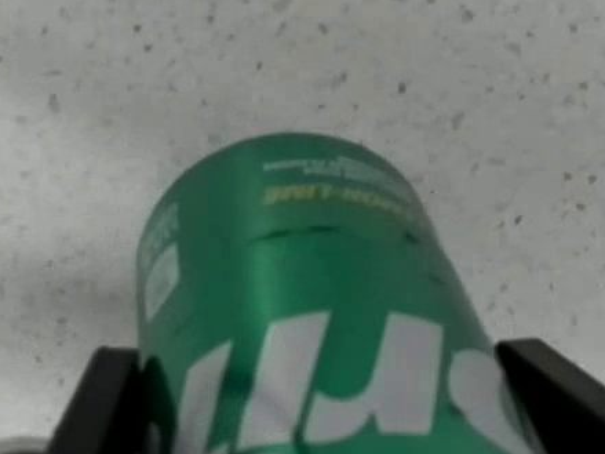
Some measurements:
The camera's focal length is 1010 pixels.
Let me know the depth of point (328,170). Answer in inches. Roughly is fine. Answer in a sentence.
The distance from the camera to point (328,170) is 7 in.
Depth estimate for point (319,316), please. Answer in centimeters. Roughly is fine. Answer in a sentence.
The estimated depth of point (319,316) from the camera is 14 cm.
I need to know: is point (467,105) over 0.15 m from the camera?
yes
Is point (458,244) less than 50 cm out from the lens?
yes
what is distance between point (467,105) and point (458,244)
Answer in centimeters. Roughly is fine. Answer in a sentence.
Measured in 3D, the distance from point (467,105) to point (458,244) is 4 cm.
